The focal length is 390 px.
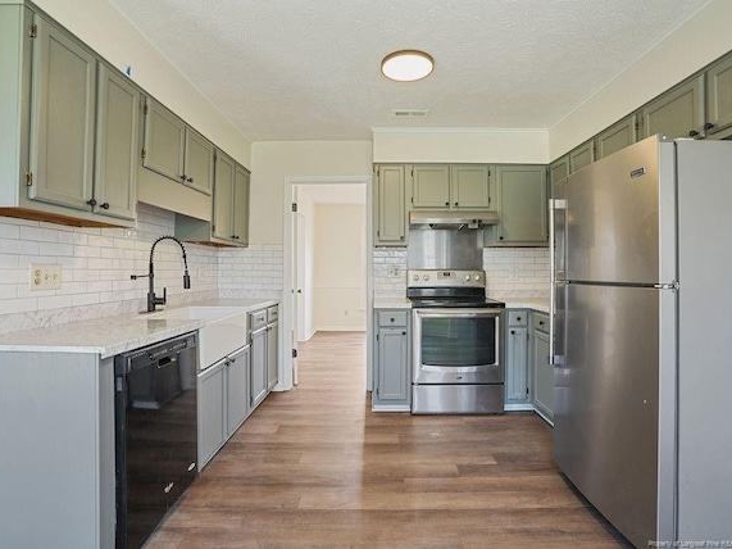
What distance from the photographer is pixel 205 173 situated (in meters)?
2.89

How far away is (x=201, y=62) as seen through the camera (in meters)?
2.43

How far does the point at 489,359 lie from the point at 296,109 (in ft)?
8.39

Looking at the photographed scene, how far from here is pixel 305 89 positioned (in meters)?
2.78

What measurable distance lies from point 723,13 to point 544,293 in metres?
2.45

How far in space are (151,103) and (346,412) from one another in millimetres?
2576

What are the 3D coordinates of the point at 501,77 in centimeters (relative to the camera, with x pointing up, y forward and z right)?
(131, 258, 91)

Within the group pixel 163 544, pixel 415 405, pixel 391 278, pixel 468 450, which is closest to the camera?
pixel 163 544

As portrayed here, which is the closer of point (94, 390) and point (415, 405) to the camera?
point (94, 390)

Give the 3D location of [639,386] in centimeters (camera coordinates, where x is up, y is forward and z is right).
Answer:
(-45, 153, 109)

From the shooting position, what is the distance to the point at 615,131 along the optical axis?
252cm

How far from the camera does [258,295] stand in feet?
12.7

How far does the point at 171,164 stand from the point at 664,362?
2689mm

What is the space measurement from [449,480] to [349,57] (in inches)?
100

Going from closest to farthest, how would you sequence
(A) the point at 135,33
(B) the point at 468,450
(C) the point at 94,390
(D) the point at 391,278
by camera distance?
(C) the point at 94,390
(A) the point at 135,33
(B) the point at 468,450
(D) the point at 391,278

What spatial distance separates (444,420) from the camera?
3.11m

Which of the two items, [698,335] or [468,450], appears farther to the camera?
[468,450]

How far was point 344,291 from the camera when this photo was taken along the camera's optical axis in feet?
24.9

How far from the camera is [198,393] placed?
211cm

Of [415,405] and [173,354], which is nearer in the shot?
[173,354]

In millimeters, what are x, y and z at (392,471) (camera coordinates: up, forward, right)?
(-1168, 2313, 162)

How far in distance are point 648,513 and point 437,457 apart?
47.5 inches

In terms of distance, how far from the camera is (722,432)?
1427mm
